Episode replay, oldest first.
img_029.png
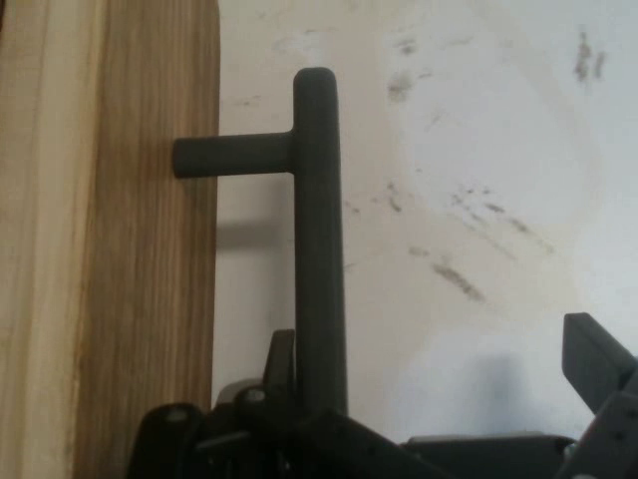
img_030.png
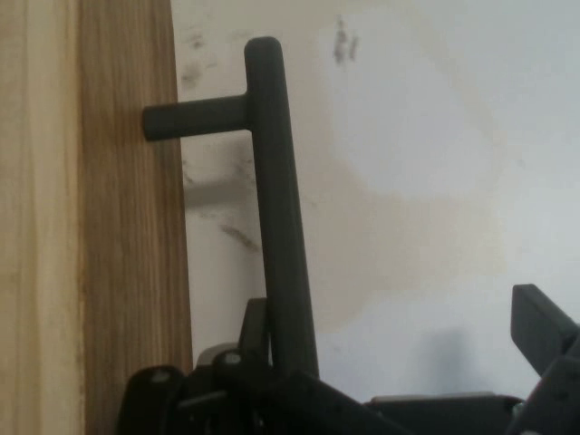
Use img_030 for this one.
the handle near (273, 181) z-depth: 19 centimeters
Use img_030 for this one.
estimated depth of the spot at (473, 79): 27 centimeters
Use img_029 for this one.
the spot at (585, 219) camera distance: 25 centimeters
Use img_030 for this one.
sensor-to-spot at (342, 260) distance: 25 centimeters
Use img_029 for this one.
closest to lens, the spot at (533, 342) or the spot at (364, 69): The spot at (533, 342)
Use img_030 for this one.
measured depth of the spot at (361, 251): 25 centimeters
